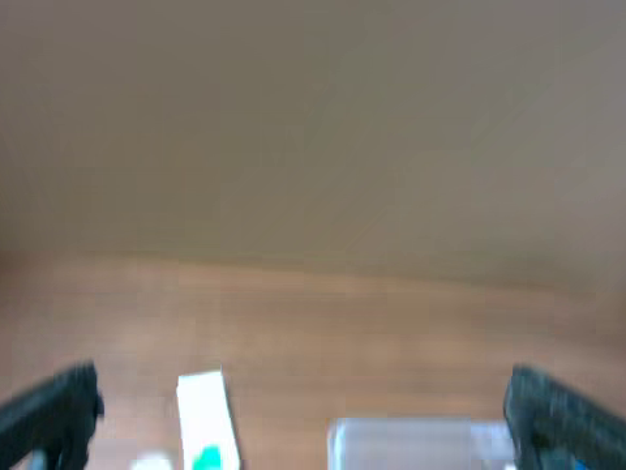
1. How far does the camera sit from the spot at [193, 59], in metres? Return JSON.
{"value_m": 0.537}
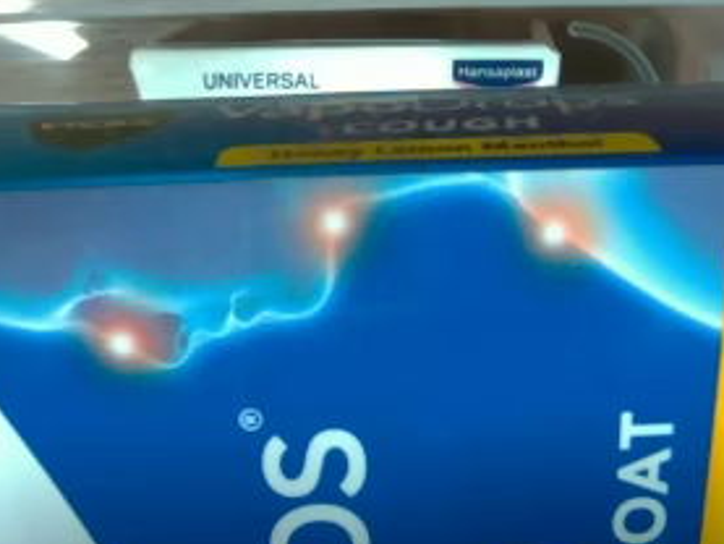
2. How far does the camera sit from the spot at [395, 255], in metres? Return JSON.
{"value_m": 0.061}
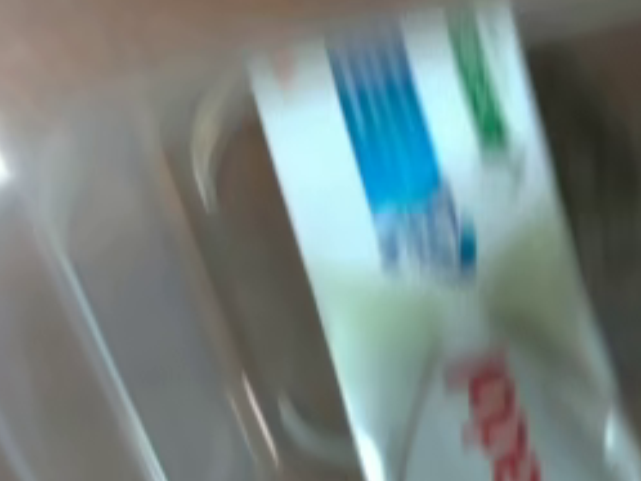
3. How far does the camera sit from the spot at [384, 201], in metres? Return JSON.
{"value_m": 0.154}
